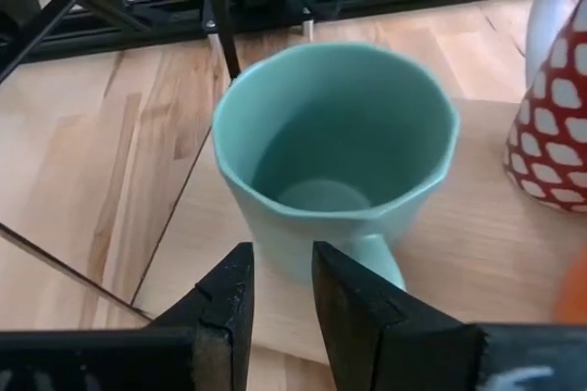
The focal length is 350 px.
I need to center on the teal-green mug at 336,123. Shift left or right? Right.
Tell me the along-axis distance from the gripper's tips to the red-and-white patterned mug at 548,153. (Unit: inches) About 3.1 in.
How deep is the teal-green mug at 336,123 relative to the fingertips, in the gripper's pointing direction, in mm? About 83 mm.
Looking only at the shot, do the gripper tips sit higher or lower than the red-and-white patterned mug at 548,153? Lower.
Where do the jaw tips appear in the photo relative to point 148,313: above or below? Above.
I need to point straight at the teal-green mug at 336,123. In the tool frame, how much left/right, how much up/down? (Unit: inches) Right by 1.2 in, up by 1.1 in.
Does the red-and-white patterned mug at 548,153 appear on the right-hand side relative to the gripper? Yes.
